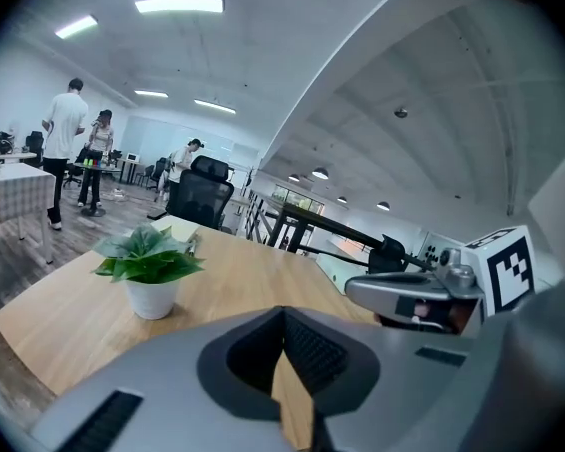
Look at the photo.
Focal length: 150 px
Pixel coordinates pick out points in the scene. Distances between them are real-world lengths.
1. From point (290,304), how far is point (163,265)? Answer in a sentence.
I get 349 mm.
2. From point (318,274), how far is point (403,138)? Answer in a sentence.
I get 4328 mm.
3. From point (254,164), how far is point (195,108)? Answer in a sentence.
I get 2810 mm.
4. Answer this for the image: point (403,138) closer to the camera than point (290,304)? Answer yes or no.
No.
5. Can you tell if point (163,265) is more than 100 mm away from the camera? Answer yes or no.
Yes.
